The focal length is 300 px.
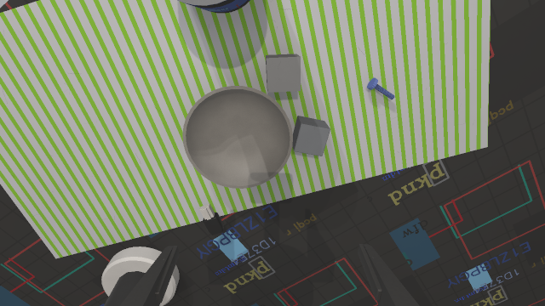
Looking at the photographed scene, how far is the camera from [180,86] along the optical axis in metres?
0.292

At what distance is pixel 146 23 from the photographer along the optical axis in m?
0.269

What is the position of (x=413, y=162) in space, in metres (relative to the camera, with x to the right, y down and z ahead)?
(0.161, 0.011, 0.337)

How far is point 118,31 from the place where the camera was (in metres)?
0.270

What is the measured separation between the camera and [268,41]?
0.279 m

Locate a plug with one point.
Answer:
(211,220)

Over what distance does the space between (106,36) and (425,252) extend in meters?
0.444

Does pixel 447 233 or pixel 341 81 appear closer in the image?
pixel 341 81

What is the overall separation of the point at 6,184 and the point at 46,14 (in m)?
0.193

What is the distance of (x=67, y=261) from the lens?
371 millimetres

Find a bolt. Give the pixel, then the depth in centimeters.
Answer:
(378, 87), 29.3 centimeters

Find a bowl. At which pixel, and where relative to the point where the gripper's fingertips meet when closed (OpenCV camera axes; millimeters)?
[238,137], offset (-35, -54, 196)

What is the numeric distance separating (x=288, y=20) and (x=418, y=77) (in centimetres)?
14.3

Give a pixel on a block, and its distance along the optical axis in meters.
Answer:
(310,136), 0.287 meters

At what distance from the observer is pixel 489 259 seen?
1.314 ft

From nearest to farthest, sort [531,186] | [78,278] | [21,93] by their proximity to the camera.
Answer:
[21,93]
[531,186]
[78,278]

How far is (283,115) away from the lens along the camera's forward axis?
0.915ft

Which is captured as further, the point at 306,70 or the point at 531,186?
the point at 531,186

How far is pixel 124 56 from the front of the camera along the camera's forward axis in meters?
0.279

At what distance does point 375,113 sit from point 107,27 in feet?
0.892

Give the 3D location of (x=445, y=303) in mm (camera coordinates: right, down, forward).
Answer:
(253, 219, 430)

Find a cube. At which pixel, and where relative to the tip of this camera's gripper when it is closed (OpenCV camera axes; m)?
(283, 72), offset (0.011, -0.109, 0.146)
